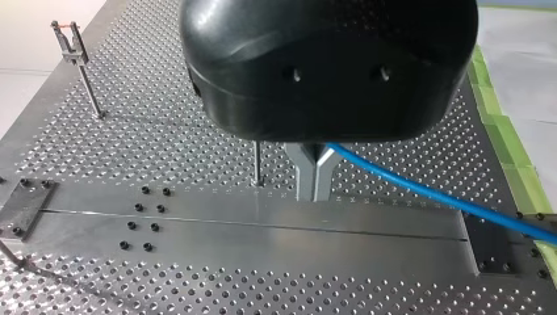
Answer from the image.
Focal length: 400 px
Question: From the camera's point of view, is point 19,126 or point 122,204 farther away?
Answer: point 19,126

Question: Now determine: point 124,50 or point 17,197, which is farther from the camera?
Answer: point 124,50

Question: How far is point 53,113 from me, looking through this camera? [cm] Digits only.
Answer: 67.8

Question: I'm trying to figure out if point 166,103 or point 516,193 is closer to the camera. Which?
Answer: point 516,193

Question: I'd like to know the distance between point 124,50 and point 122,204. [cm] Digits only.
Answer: 39.9

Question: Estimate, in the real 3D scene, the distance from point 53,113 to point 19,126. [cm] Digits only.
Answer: 5.5

